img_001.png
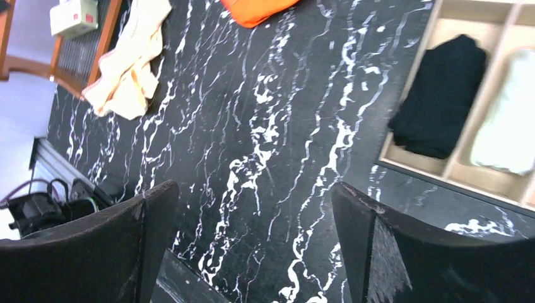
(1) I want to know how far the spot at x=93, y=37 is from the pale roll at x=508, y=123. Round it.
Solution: ~69 centimeters
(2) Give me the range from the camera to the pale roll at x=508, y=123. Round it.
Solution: ~23 centimeters
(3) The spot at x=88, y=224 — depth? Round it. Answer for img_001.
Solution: ~8 centimeters
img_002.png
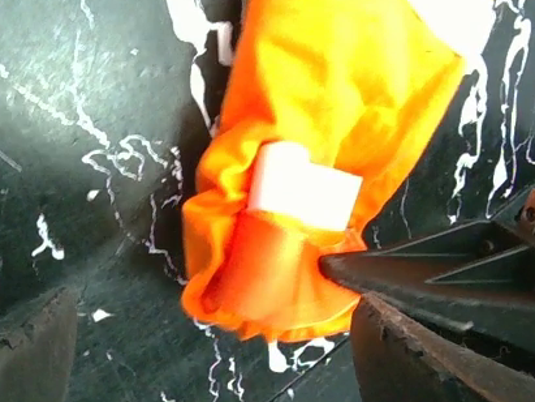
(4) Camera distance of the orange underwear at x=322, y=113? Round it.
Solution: ~19 centimeters
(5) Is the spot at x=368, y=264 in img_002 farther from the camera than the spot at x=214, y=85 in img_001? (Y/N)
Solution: N
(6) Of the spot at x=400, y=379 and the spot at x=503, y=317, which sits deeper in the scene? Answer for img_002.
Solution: The spot at x=503, y=317
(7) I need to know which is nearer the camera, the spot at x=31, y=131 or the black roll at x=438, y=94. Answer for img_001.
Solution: The black roll at x=438, y=94
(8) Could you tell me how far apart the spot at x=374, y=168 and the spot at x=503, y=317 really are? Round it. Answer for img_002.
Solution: ~7 centimeters
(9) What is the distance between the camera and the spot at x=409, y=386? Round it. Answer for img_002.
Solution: ~10 centimeters
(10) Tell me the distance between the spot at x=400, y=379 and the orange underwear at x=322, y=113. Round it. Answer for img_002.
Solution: ~10 centimeters
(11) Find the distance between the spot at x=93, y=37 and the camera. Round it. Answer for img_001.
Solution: ~56 centimeters
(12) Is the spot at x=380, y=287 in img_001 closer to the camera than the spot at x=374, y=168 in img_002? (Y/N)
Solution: Y
